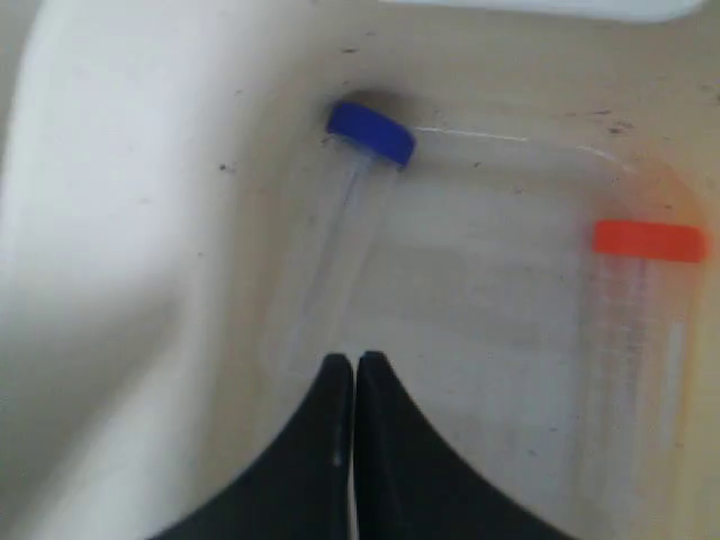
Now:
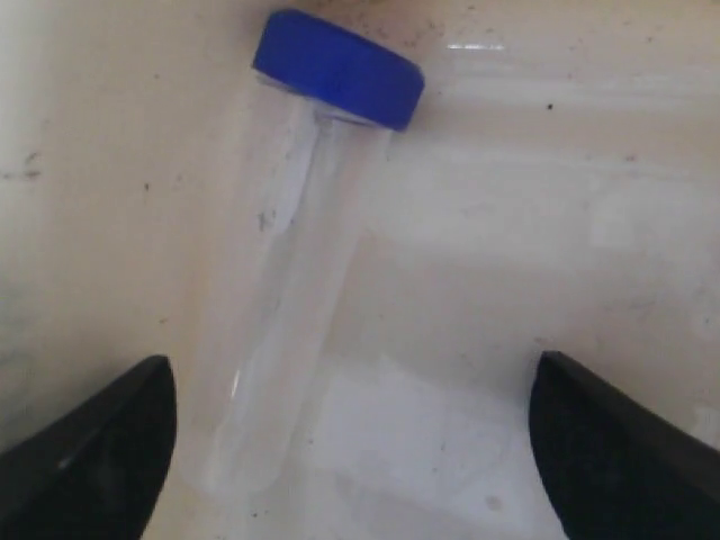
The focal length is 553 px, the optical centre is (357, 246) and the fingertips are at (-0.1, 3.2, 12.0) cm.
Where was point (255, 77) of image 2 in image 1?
[324, 136]
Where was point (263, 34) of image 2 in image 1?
[333, 113]
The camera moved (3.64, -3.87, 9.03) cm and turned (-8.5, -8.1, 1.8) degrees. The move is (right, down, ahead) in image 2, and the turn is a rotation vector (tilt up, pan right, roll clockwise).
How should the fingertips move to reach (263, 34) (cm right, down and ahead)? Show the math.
Same point in image 1: (333, 113)
Lens distortion: small
Corrected for the turn = (333, 113) rotated by (8.5, 8.1, -1.8) degrees = (407, 21)
Shift in x = 407 − 263 = 144 px
Pixels from centre = 407 − 357 = 50 px
Depth = (focal length × move right − pixels from centre × move ahead) ÷ shift = (553 × 3.64 − 50 × 9.03) ÷ 144 = (2012.92 − 451.5) ÷ 144 = 1561.42 ÷ 144 = 10.8 cm
Right of the camera = (x − centre x) × depth ÷ focal length = (263 − 357) × 10.8 ÷ 553 = -1.8 cm
Down from the camera = (y − centre y) × depth ÷ focal length = (34 − 246) × 10.8 ÷ 553 = -4.1 cm
Offset = (right, down, depth) − fingertips = (-1.8, -4.1, 10.8) − (-0.1, 3.2, 12.0) = (-1.7, -7.3, -1.2) cm
If I closed now, would that point be between the fingertips? no
